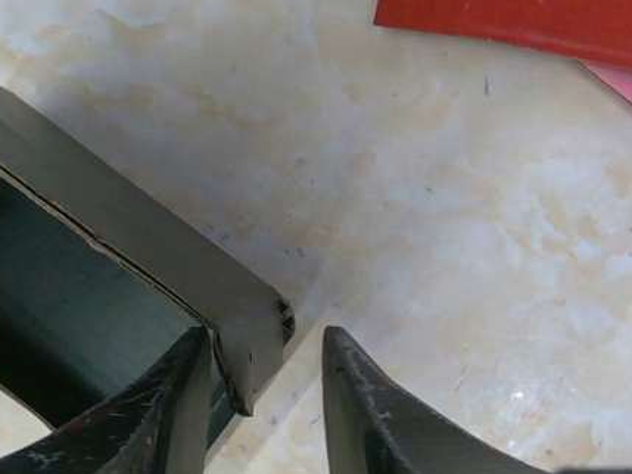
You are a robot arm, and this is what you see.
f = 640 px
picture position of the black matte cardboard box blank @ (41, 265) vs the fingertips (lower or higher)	Higher
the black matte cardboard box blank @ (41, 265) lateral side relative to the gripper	Left
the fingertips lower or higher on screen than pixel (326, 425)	Higher
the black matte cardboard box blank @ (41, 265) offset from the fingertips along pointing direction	7.2 cm
